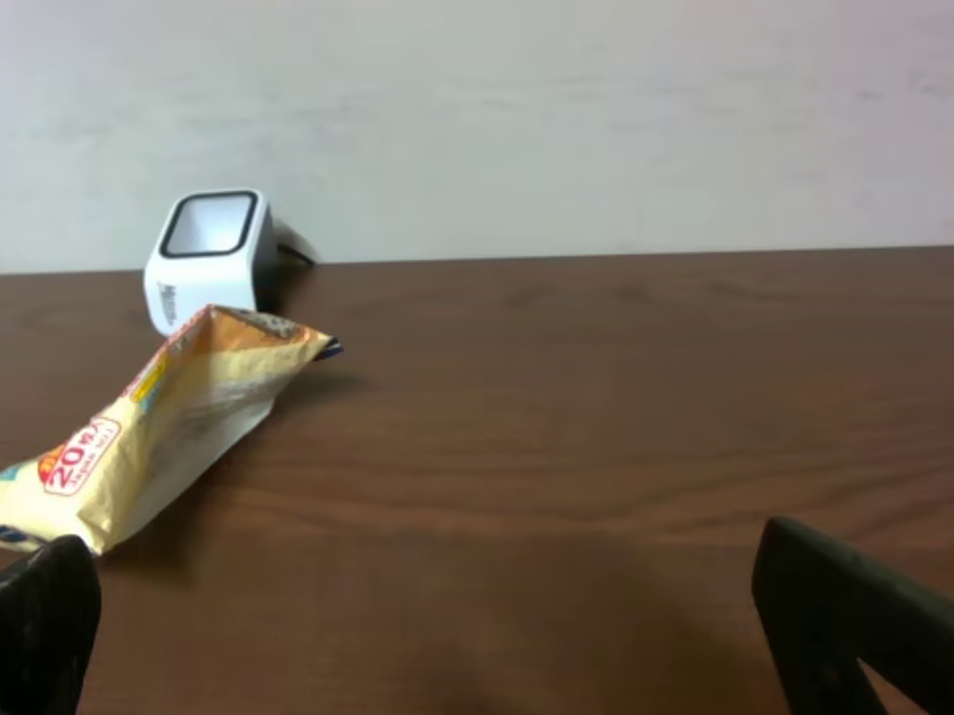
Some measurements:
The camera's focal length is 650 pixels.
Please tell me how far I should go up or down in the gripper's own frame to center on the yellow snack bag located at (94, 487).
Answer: 97 mm down
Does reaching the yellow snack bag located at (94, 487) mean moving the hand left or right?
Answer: left
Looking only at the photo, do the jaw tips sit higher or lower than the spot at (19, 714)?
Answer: higher
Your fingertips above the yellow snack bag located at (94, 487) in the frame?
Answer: no
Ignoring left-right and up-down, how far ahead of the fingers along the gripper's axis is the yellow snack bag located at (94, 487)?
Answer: roughly 156 mm
